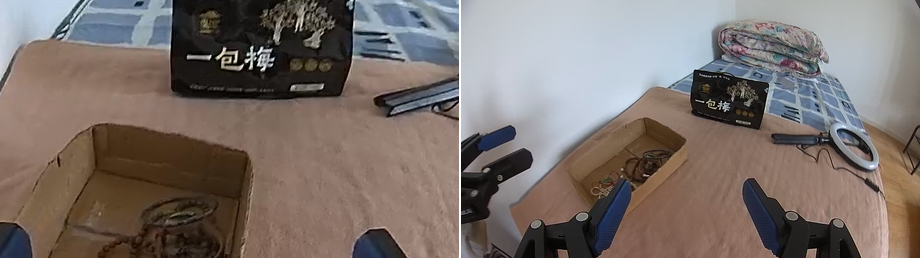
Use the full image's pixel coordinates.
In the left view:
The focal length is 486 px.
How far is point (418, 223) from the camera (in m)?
0.439
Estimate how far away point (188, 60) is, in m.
0.594
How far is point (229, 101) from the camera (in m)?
0.618
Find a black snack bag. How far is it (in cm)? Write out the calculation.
Position in the image: (262, 49)
Endpoints: (170, 35), (353, 40)
Size in pixels = √((353 - 170)² + (40 - 35)²) = 183 px
Real size ≈ 23.4 cm
Depth = focal length · real size / size in pixels = 486 · 23.4 / 183 = 62.1 cm
